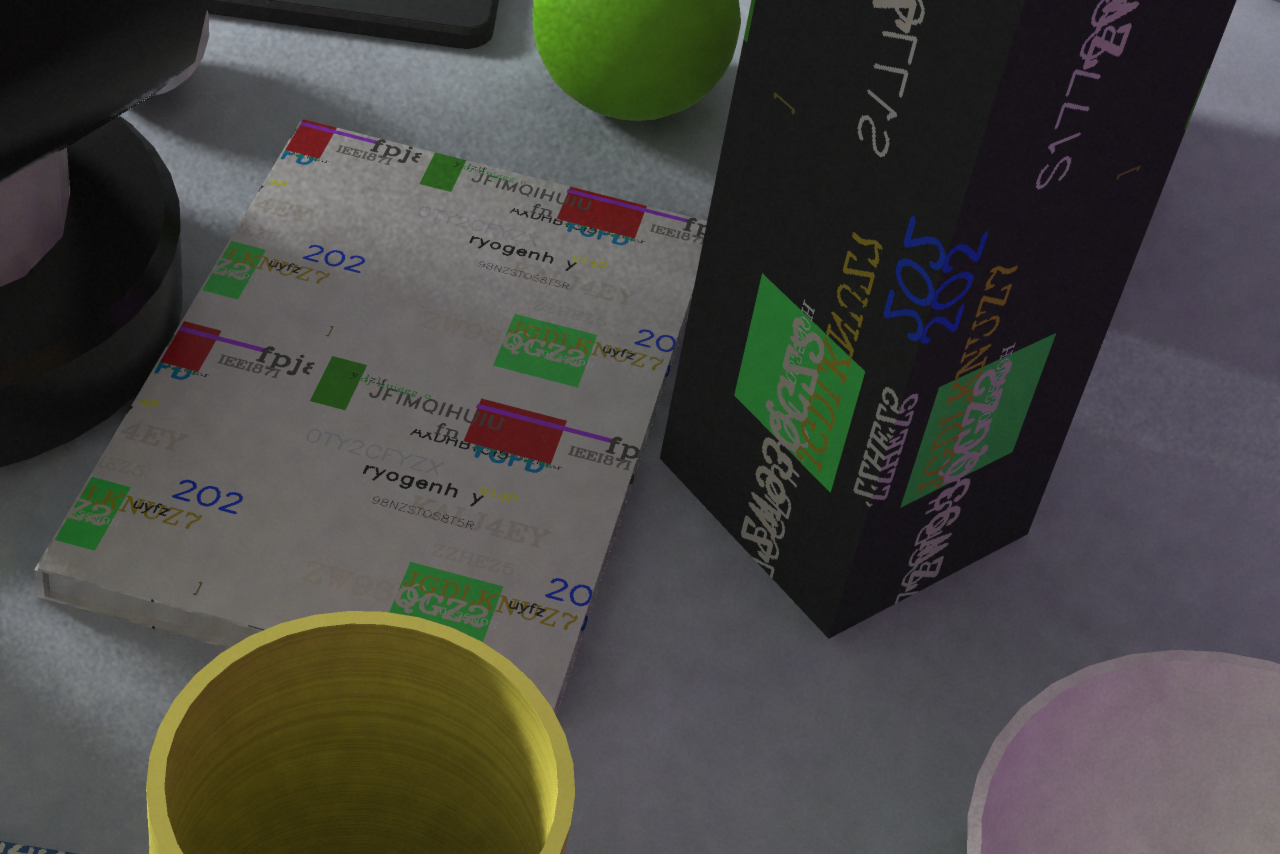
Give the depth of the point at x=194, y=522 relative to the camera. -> 51.9 cm.
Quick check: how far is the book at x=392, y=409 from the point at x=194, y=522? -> 6.3 cm.
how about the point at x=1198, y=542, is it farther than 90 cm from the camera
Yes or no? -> No.
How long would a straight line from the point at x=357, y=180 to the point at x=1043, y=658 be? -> 23.8 cm.
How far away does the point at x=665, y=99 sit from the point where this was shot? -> 64.8 cm.
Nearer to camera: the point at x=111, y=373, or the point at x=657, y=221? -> The point at x=111, y=373.
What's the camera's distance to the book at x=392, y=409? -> 55.5 cm.
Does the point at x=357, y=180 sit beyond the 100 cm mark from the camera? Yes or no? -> No.
